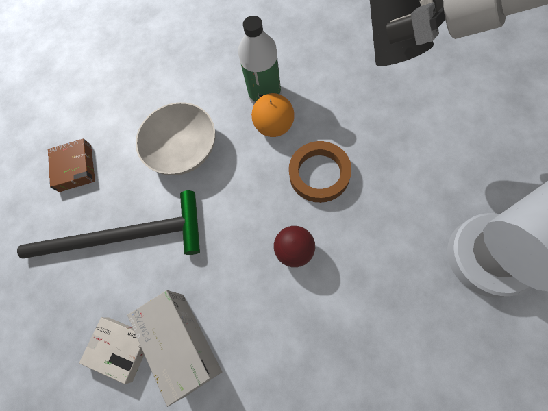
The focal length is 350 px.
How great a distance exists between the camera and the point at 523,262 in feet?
1.328

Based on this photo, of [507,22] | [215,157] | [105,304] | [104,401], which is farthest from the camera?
[507,22]

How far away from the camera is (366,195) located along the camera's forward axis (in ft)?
2.004

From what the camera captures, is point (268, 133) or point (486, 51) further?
point (486, 51)

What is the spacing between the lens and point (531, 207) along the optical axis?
0.391 meters

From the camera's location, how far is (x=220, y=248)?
23.73 inches

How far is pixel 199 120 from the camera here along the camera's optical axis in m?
0.669

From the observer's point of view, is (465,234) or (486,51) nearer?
(465,234)

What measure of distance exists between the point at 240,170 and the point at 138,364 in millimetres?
363

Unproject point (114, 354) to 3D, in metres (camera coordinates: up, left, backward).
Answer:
(-0.229, 0.246, -0.535)

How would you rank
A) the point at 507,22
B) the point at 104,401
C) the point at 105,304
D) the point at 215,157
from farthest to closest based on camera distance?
the point at 507,22 → the point at 215,157 → the point at 105,304 → the point at 104,401

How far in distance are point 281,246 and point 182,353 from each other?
0.204 m

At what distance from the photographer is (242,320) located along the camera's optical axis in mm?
560

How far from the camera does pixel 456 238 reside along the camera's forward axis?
1.775ft

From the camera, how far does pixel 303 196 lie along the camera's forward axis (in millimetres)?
611

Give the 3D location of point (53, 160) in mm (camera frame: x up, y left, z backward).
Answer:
(85, 418, -662)

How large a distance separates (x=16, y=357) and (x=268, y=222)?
1.544ft

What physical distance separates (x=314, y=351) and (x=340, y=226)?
205mm

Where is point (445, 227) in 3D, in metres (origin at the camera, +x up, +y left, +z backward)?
(-0.036, -0.286, -0.580)

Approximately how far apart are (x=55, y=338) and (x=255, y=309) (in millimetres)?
336

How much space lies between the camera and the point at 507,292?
0.506 meters

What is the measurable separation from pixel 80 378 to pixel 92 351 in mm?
56
